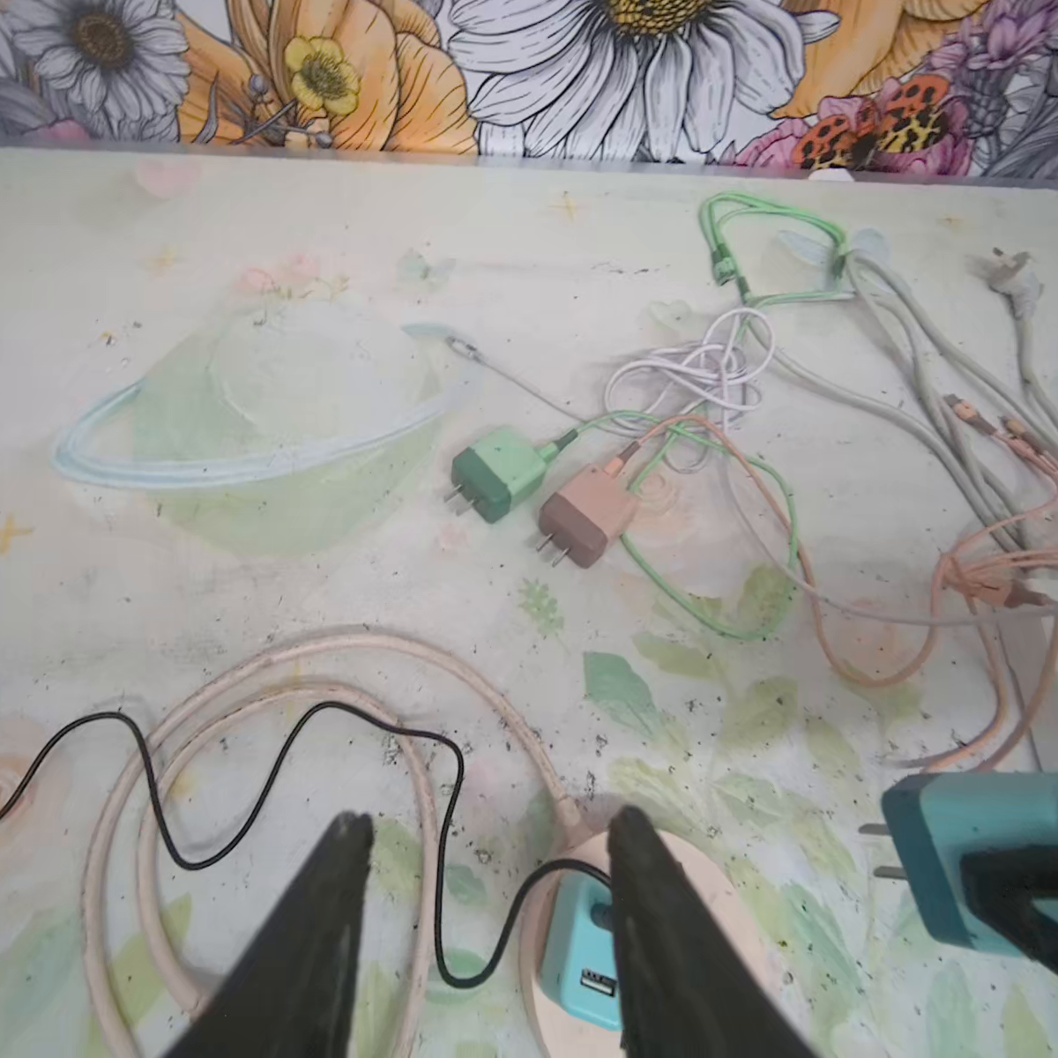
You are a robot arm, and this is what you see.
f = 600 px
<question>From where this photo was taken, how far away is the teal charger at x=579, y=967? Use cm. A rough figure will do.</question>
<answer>Roughly 20cm.</answer>
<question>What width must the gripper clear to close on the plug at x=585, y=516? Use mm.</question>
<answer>I'd estimate 52mm.</answer>
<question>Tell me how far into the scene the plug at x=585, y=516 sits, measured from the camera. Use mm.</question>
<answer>Roughly 345mm.</answer>
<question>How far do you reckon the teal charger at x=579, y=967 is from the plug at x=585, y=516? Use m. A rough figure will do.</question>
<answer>Just about 0.20m.</answer>
